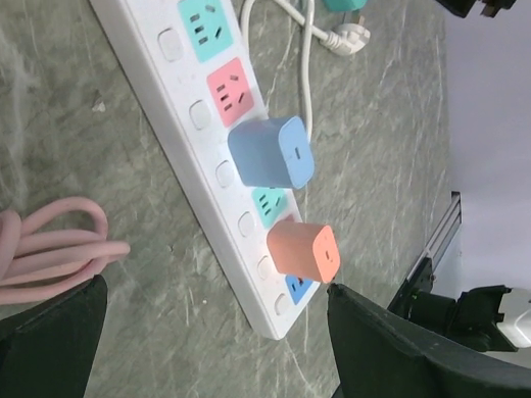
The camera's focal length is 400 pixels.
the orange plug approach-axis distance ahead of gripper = 3.8 in
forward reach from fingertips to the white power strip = 5.7 in
